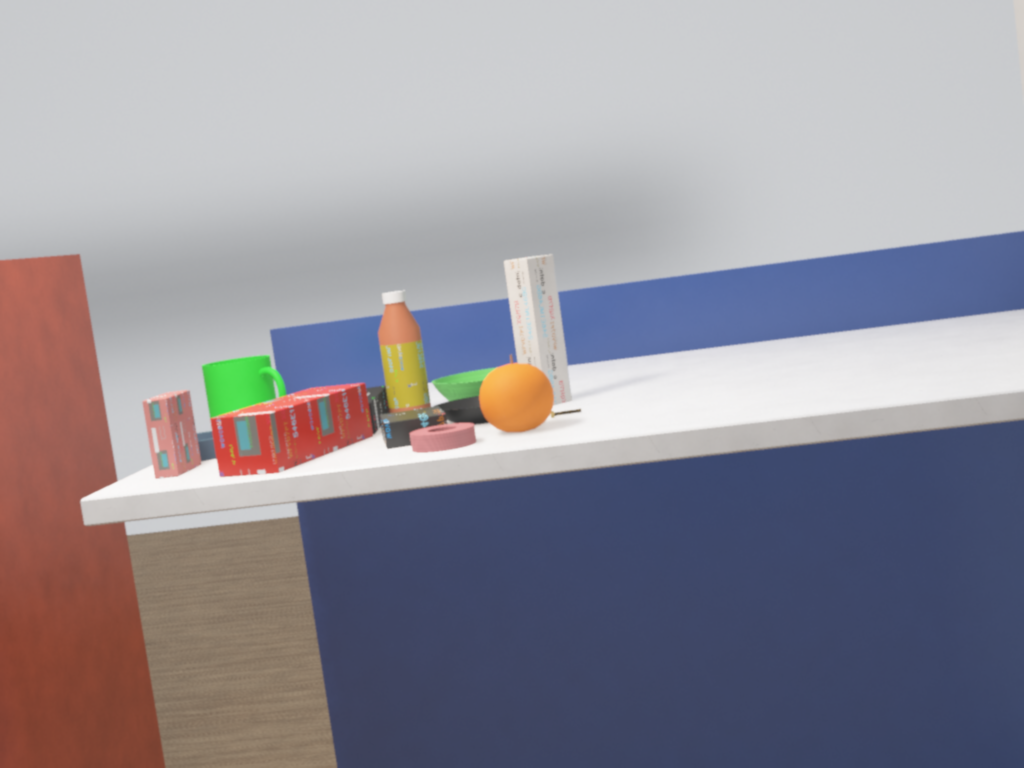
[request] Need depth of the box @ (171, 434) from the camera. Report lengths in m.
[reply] 1.62m
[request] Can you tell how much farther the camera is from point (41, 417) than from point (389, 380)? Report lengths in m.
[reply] 0.30m
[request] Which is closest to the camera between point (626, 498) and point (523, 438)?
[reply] point (523, 438)
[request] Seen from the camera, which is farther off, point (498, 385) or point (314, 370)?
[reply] point (314, 370)
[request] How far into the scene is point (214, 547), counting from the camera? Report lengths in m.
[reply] 5.94m
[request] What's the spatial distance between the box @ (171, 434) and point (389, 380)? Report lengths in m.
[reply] 0.34m
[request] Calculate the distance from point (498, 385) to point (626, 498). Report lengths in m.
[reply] 0.77m
